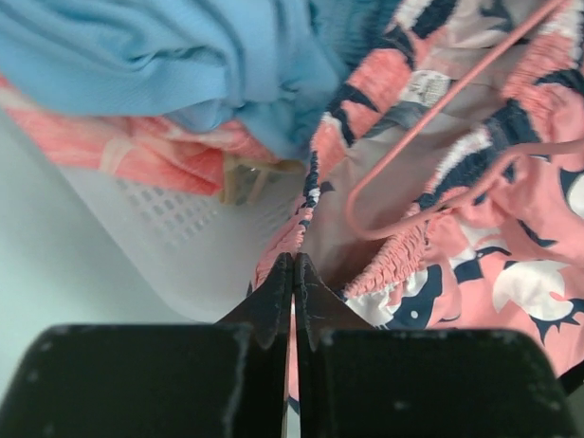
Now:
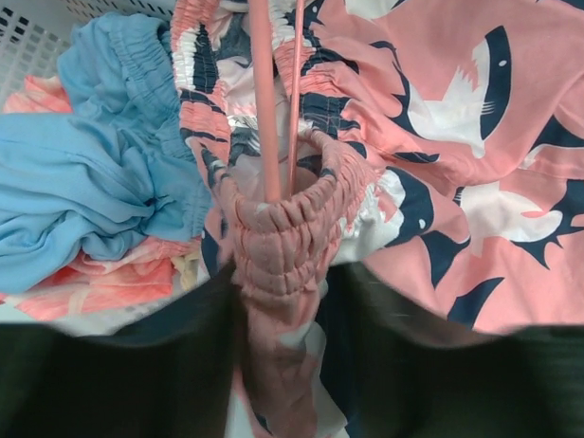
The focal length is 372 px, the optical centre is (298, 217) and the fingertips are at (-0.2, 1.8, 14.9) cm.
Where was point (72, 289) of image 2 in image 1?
[110, 133]
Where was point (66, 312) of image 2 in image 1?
[97, 165]
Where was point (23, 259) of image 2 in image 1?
[99, 72]
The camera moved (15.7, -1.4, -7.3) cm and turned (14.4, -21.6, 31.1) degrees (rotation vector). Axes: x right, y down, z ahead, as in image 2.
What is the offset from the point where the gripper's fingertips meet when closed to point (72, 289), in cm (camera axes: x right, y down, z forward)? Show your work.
Match in image 1: (110, 133)
Lens distortion: small
Without the rotation = (110, 133) rotated by (-14.4, 21.6, -31.1) degrees = (268, 290)
Shift in x = 268 - 72 = 196 px
Pixels from centre = 268 - 298 = -30 px
Depth = (focal length · move right - pixels from centre · move ahead) / shift = (372 · 15.7 - (-30) · (-7.3)) / 196 = (5840.4 - 219) / 196 = 5621.4 / 196 = 28.7 cm
Right of the camera ≈ -17.6 cm
Down from the camera ≈ 5.6 cm
Offset = (right, down, depth) - fingertips = (-17.6, 5.6, 28.7) - (-0.2, 1.8, 14.9) = (-17.4, 3.8, 13.8) cm
Between the fingers? no
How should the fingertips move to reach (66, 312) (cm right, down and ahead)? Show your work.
Match in image 1: (97, 165)
Lens distortion: small
Without the rotation = (97, 165) rotated by (-14.4, 21.6, -31.1) degrees = (271, 322)
Shift in x = 271 - 66 = 205 px
Pixels from centre = 271 - 298 = -27 px
Depth = (focal length · move right - pixels from centre · move ahead) / shift = (372 · 15.7 - (-27) · (-7.3)) / 205 = (5840.4 - 197.1) / 205 = 5643.3 / 205 = 27.5 cm
Right of the camera ≈ -17.3 cm
Down from the camera ≈ 7.1 cm
Offset = (right, down, depth) - fingertips = (-17.3, 7.1, 27.5) - (-0.2, 1.8, 14.9) = (-17.1, 5.3, 12.6) cm
Between the fingers? no
